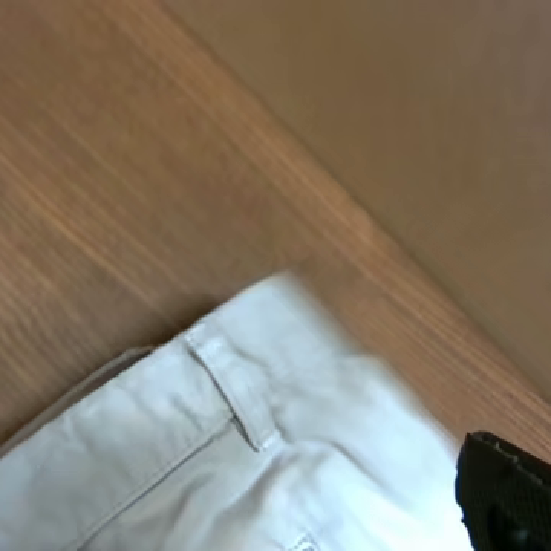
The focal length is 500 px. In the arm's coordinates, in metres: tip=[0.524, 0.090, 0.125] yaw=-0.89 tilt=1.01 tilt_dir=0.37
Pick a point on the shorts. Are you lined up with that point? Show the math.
Shorts: at (259, 443)
Where the gripper would land if lowered vertically: (81, 493)
Gap right in the picture ≈ 0.080 m
Gap up in the picture ≈ 0.025 m
Picture right, in the arm's axes = (cos(yaw), sin(yaw)) = (cos(-0.89), sin(-0.89)) = (0.629, -0.777)
Picture up, in the arm's axes = (-sin(yaw), cos(yaw)) = (0.777, 0.629)
Move = gap right × picture right + gap up × picture up = 0.080 × (0.629, -0.777) + 0.025 × (0.777, 0.629) = (0.070, -0.046) m
Target = tip + move = (0.524, 0.090) + (0.070, -0.046) = (0.594, 0.044) m
Length of the move = √(0.070² + (-0.046)²) = 0.084 m
Lined up (within 0.02 m)? 0.084 ≥ 0.02, so no
